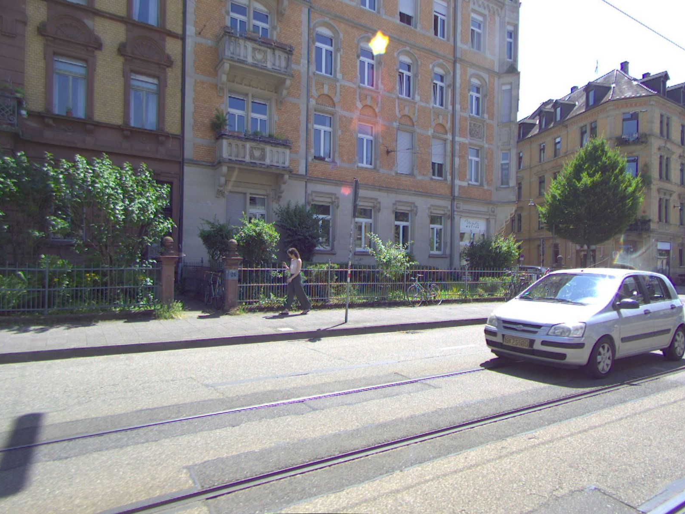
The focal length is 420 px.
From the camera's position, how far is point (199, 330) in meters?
8.11

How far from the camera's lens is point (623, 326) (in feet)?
21.3

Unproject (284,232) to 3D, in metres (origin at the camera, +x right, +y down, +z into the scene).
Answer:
(-2.45, -1.00, 17.58)

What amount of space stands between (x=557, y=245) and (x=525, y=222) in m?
5.68

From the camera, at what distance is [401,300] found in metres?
14.2

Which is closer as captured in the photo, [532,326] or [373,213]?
[532,326]

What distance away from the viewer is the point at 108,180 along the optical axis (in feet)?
30.9

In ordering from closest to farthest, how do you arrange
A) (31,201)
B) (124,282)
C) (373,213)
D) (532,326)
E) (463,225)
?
1. (532,326)
2. (31,201)
3. (124,282)
4. (373,213)
5. (463,225)

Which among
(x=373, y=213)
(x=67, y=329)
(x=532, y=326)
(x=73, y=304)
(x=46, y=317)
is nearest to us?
(x=532, y=326)

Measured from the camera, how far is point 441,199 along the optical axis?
2386 cm

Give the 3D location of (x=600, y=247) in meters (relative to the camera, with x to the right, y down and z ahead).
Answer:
(22.95, -0.81, 38.72)

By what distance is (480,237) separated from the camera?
2134cm

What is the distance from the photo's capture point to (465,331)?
9.65m

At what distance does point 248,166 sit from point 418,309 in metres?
9.23

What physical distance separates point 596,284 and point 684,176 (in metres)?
44.9

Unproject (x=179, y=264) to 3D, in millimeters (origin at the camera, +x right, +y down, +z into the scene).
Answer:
(-6228, 286, 15786)

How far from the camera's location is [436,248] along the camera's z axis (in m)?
24.0

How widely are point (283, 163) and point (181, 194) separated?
4.20 metres

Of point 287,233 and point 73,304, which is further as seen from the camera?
point 287,233

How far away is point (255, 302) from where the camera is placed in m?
11.4

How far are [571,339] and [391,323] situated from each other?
4841 millimetres

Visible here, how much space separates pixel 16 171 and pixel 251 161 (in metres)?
8.09

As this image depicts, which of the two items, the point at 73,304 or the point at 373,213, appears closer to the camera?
the point at 73,304
